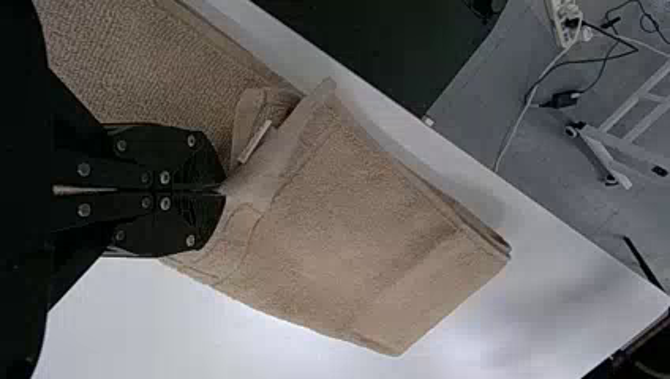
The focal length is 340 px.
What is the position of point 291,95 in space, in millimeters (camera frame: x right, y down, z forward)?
(-31, -59, 219)

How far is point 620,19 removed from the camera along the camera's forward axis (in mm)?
1156

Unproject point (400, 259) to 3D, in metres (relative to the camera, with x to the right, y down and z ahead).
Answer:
(0.055, 0.066, 0.313)

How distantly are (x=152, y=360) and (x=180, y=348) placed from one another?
0.03m

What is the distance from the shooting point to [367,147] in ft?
0.82

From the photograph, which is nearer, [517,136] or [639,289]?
[639,289]

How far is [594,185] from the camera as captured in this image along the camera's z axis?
1.54 metres

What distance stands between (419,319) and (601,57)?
134.9 centimetres

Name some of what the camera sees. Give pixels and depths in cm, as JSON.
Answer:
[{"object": "pale label", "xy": [256, 142], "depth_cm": 22.2}]

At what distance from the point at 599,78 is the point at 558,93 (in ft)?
0.58

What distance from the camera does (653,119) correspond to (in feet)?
3.49

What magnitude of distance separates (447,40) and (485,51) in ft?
1.64

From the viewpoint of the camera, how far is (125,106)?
20.6cm

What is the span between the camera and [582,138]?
4.492 ft

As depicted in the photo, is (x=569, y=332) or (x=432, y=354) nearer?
(x=432, y=354)

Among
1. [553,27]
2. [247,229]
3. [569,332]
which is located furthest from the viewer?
[553,27]

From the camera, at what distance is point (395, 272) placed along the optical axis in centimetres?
32.2

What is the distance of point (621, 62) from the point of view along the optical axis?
1242mm
